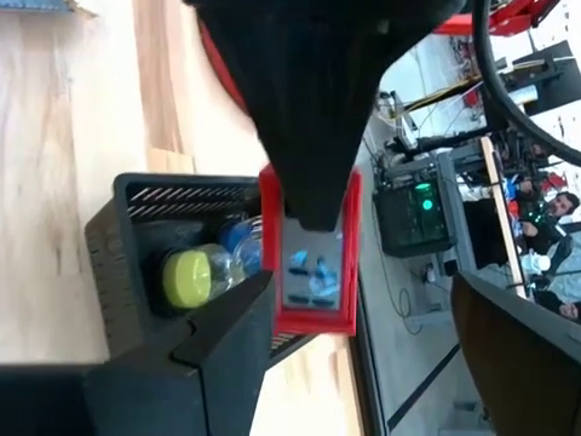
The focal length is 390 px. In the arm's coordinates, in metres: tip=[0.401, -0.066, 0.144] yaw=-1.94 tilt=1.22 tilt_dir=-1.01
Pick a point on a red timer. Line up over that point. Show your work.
Red timer: pixel (311, 258)
Spot straight below the gripper: (60, 343)
Offset right in the image ≈ 0.010 m
Offset up in the image ≈ 0.018 m
Image right, in the arm's axes = (cos(yaw), sin(yaw)) = (cos(-1.94), sin(-1.94)) = (-0.361, -0.933)
Image up, in the arm's axes = (-sin(yaw), cos(yaw)) = (0.933, -0.361)
Move = offset right × image right + offset up × image up = 0.010 × (-0.361, -0.933) + 0.018 × (0.933, -0.361) = (0.013, -0.016) m
Target = tip + move = (0.401, -0.066) + (0.013, -0.016) = (0.414, -0.082) m
Length of the move = √(0.013² + (-0.016)²) = 0.021 m
Lined up already (within 0.02 m)? 0.021 ≥ 0.02, so no
